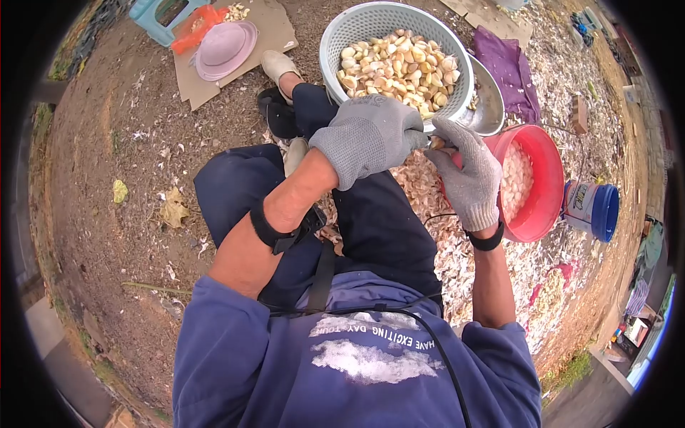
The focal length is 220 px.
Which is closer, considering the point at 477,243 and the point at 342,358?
the point at 342,358

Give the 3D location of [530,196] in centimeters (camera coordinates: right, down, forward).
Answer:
(60.5, -7.3, 53.5)

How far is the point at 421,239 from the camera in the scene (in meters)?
0.424

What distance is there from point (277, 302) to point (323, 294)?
0.086 meters

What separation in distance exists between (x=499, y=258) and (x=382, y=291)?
8.12 inches

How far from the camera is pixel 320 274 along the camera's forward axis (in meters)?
0.387

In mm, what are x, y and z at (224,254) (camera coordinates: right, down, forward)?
(-149, 44, 236)

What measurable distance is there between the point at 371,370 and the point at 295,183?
0.707 feet

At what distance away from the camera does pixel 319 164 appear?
0.679 feet

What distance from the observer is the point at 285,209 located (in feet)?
0.713

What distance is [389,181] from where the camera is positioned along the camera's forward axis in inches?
15.89

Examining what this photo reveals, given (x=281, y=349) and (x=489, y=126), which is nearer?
(x=281, y=349)

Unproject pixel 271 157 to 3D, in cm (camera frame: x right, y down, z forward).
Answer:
(-17.6, -14.3, 47.9)

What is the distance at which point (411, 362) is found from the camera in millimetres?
205

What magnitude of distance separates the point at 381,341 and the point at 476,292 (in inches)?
7.99

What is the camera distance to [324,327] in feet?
0.823

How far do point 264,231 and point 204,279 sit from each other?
0.389ft

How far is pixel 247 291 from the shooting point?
255mm

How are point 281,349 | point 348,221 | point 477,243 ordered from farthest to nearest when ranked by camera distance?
1. point 348,221
2. point 477,243
3. point 281,349

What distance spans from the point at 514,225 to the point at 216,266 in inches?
29.48

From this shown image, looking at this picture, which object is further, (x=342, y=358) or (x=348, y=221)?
(x=348, y=221)

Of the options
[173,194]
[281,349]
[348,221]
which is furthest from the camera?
[173,194]

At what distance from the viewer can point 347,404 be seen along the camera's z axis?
14.1cm
